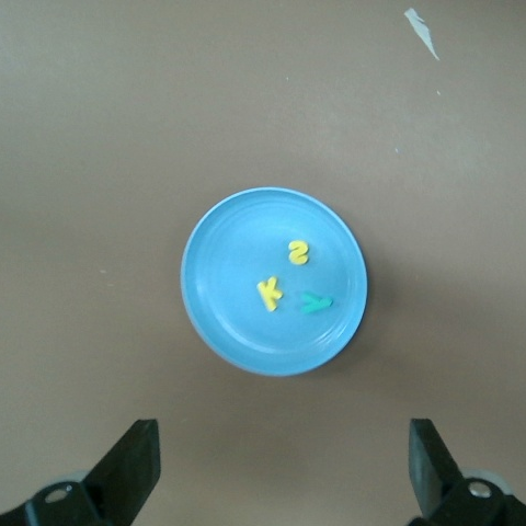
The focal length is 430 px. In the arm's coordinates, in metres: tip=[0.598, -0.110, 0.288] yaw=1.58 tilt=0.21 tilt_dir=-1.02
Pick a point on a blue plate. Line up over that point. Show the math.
Blue plate: at (210, 236)
Spot straight below the gripper: (351, 275)
Error right in the image ≈ -0.148 m
Error up in the image ≈ 0.040 m
Image right, in the arm's axes = (cos(yaw), sin(yaw)) = (cos(1.58), sin(1.58)) = (-0.009, 1.000)
Image up, in the arm's axes = (-sin(yaw), cos(yaw)) = (-1.000, -0.009)
Move = error right × image right + error up × image up = -0.148 × (-0.009, 1.000) + 0.040 × (-1.000, -0.009) = (-0.039, -0.148) m
New position = tip + move = (0.598, -0.110) + (-0.039, -0.148) = (0.559, -0.258) m
Distance to move = √((-0.039)² + (-0.148)²) = 0.153 m
Already lined up (within 0.02 m)? 0.153 ≥ 0.02, so no
